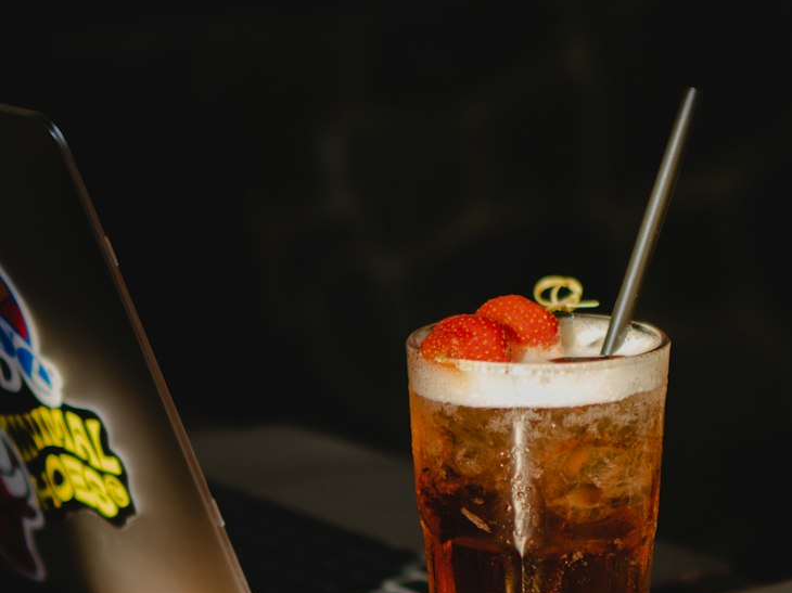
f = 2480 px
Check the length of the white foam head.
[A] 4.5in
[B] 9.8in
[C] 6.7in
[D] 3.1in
D
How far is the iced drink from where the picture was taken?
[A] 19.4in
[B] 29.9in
B
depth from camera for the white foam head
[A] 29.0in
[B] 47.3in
A
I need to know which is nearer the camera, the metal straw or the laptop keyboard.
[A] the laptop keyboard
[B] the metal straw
B
